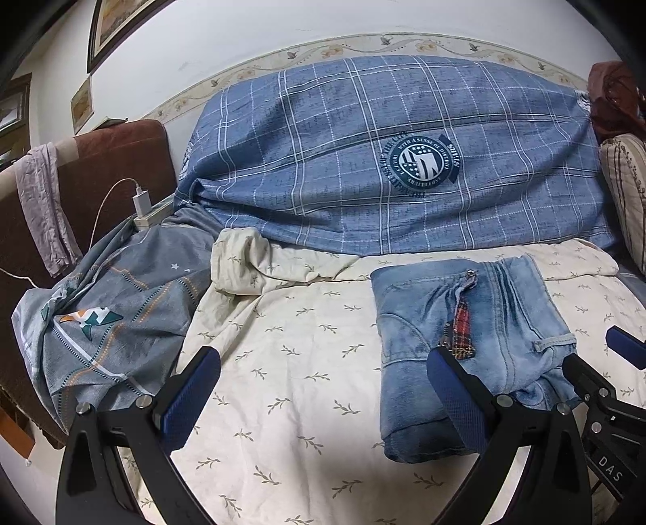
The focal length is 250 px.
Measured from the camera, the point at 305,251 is 46 centimetres away.
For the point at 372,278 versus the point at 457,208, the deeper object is the point at 457,208.
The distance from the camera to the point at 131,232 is 44 centimetres.
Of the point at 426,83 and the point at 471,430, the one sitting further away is the point at 426,83.
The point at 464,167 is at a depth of 38 centimetres.
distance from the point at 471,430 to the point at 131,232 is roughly 64 centimetres
